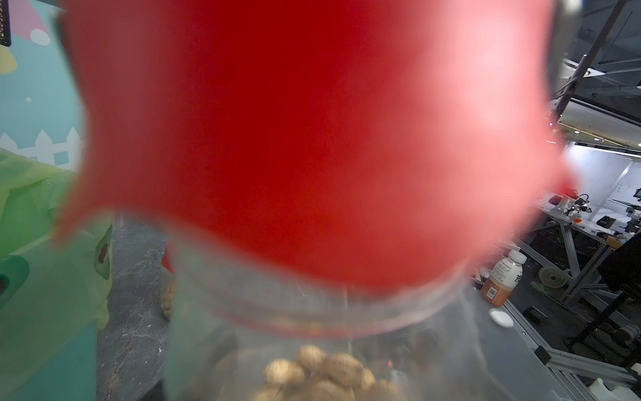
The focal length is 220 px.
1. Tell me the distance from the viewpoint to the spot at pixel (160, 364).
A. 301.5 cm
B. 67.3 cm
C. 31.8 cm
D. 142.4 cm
C.
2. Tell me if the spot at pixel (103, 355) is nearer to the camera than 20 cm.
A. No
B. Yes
A.
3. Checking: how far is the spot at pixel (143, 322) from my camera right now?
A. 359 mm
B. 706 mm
A.
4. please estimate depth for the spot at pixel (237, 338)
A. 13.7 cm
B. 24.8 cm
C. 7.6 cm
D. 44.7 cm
C.
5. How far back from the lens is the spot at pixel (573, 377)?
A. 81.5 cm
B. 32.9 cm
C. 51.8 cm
C.
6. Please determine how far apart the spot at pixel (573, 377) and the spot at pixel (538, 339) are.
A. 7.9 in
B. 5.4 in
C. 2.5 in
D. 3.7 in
D.
